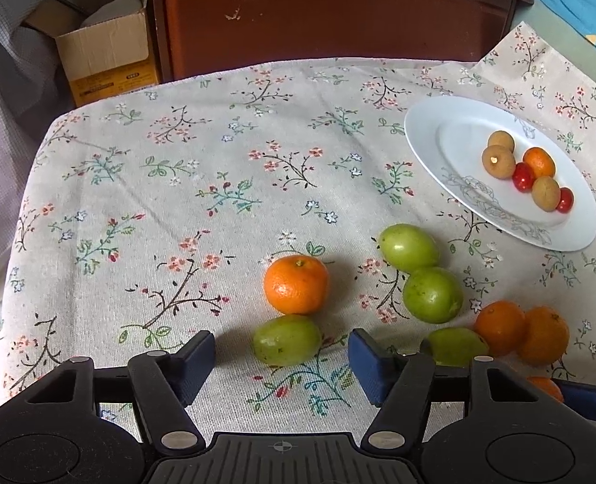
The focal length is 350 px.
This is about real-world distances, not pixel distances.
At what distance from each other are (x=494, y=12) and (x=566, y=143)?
0.197m

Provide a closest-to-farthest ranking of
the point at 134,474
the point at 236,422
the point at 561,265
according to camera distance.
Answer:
1. the point at 134,474
2. the point at 236,422
3. the point at 561,265

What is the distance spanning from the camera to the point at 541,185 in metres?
0.236

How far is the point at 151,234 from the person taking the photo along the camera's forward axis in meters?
0.205

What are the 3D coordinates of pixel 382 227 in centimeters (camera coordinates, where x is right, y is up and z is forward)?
(5.3, 0.9, 22.0)

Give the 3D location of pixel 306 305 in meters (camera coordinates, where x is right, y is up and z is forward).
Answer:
(0.004, -0.030, 0.164)

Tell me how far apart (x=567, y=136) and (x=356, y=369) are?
1.395ft

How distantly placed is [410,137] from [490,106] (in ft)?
0.506

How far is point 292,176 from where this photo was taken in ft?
0.814

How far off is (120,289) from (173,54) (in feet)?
0.830

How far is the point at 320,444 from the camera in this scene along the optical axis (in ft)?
0.195

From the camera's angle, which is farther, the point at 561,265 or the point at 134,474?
the point at 561,265

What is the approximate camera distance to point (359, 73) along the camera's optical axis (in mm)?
344

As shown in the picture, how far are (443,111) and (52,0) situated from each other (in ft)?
2.226

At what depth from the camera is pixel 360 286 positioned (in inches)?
7.66

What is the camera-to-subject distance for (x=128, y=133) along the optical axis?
0.272 metres

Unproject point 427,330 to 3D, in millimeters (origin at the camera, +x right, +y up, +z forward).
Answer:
(70, -47, 178)

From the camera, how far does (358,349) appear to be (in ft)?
0.418

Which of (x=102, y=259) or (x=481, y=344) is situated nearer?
(x=481, y=344)

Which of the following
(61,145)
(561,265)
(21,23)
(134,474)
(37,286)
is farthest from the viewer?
(21,23)

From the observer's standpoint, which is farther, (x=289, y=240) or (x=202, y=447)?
(x=289, y=240)

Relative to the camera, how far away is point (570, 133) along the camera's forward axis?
33.7cm

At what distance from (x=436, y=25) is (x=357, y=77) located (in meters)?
0.148
